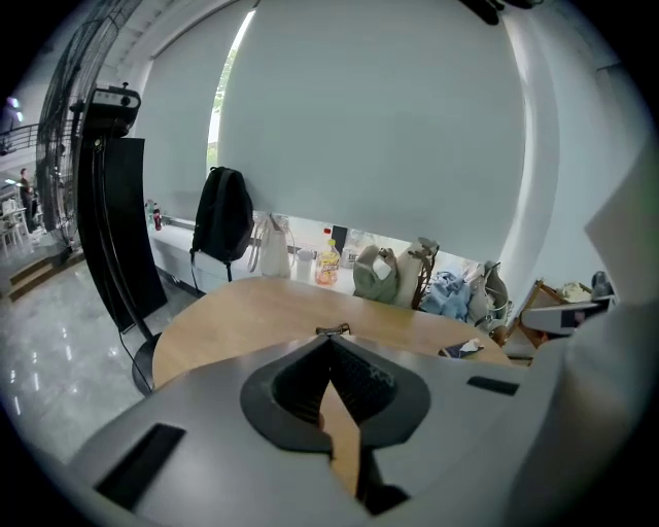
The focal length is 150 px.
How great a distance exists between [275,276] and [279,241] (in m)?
0.13

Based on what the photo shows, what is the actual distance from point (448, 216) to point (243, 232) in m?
0.98

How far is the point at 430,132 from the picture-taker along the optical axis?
475mm

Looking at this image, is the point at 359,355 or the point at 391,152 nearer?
the point at 359,355

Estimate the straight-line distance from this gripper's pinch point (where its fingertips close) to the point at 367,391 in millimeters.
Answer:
47

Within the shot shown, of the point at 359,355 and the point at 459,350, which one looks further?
the point at 459,350

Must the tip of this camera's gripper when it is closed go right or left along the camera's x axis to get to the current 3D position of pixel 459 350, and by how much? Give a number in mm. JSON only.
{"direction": "right", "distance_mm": 337}

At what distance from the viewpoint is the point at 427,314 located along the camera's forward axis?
475 mm

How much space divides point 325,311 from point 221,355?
0.933 ft

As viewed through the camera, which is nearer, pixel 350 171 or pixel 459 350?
pixel 459 350

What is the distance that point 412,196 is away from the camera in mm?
599

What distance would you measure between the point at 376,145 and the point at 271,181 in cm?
52.3

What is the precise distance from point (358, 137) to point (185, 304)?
4.707 feet

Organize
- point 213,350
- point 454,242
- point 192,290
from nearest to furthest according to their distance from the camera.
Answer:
point 213,350, point 454,242, point 192,290

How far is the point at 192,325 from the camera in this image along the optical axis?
29.2cm

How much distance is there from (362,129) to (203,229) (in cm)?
90.6

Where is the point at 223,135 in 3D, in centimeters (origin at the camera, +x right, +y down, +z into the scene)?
(-59.9, -73.4, 65.5)

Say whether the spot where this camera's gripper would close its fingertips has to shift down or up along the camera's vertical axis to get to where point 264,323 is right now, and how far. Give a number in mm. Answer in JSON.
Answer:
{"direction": "down", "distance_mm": 102}

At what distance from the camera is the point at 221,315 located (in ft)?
1.14

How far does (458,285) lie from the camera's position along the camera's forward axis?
1.796 feet

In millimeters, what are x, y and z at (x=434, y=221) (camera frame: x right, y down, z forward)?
(481, -180, 611)

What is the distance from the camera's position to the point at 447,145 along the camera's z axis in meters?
0.48

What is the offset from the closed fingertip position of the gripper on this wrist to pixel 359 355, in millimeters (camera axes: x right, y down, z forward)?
(10, -3, -34)

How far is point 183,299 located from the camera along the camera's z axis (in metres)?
0.89

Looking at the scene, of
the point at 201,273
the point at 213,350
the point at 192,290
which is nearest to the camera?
the point at 213,350

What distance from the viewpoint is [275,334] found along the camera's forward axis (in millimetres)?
338

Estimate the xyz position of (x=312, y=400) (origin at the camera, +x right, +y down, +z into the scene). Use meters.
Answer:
(-0.009, 0.089, 0.079)
